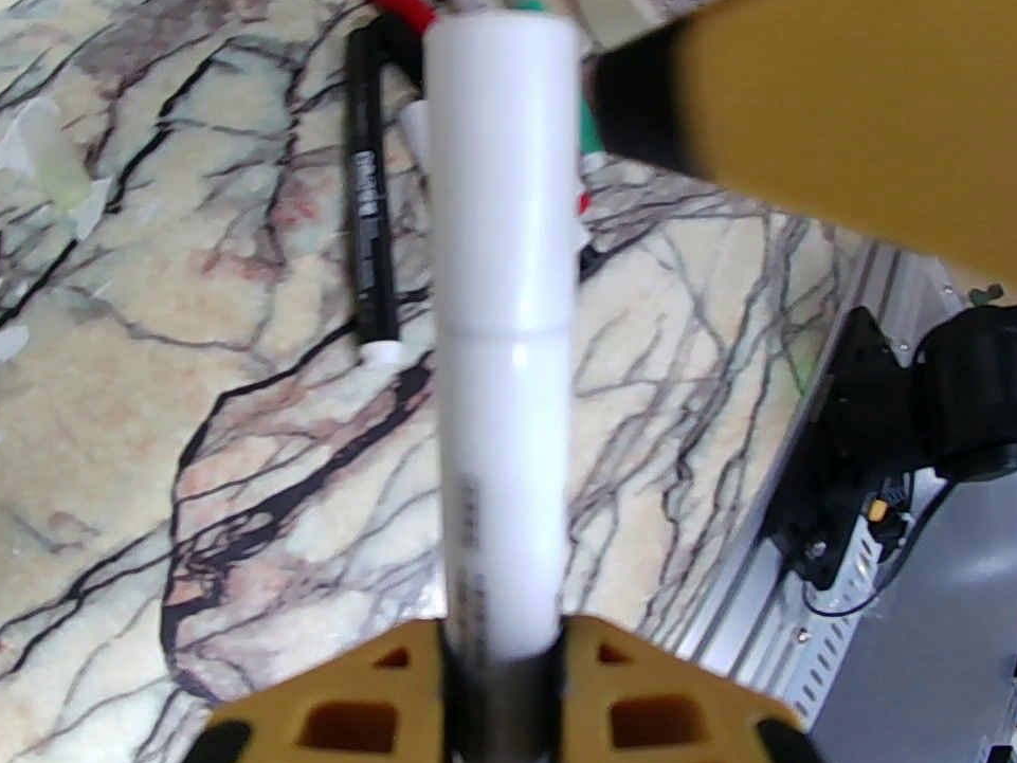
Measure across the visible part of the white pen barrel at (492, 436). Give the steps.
Real size: about 1.3 cm
Opposite edges: (439, 436), (568, 436)
Apparent size = 568 - 439 = 129 px
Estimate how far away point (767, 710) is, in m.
0.061
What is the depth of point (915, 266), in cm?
54.4
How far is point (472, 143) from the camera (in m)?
0.064
